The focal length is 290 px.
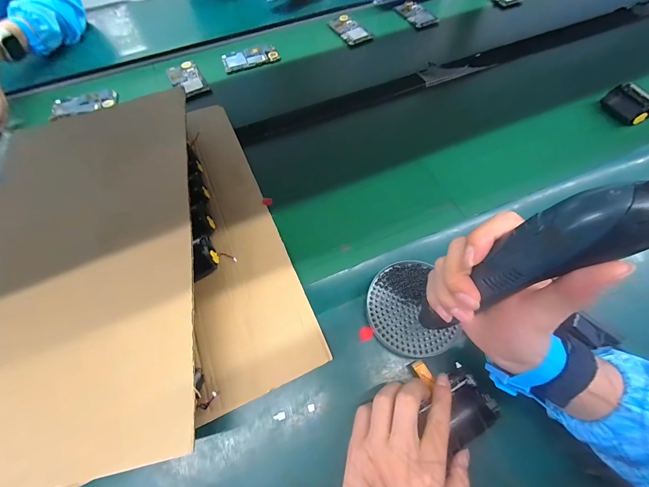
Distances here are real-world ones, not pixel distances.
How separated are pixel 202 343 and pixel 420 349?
0.852 feet

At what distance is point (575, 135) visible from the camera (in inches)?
20.76

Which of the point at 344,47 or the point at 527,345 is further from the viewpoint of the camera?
the point at 344,47

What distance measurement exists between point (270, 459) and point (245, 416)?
0.050 m

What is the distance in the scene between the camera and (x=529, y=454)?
0.301 meters

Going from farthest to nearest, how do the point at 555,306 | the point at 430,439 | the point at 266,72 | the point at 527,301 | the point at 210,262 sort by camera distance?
1. the point at 266,72
2. the point at 210,262
3. the point at 430,439
4. the point at 527,301
5. the point at 555,306

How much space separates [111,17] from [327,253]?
0.911 meters

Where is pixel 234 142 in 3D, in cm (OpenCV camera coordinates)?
(-16.0, -17.9, 50.3)

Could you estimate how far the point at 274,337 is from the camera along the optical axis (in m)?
0.346

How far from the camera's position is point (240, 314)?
1.194ft

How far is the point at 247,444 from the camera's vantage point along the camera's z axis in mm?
307

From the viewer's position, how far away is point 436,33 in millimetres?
841

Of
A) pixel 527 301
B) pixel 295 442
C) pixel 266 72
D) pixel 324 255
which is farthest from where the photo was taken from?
pixel 266 72

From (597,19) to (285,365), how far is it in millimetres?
1072

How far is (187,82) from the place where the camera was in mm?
594

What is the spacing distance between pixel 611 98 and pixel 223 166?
2.303ft

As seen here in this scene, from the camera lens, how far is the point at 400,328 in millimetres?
342

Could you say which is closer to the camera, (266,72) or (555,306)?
(555,306)

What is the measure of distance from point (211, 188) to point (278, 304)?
226 millimetres

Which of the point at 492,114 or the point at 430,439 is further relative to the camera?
the point at 492,114

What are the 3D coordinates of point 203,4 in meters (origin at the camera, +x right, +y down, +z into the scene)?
(-0.383, -0.756, 0.904)

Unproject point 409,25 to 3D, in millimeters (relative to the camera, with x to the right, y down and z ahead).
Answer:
(205, -528, 691)

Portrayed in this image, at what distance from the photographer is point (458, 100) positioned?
1.907 ft
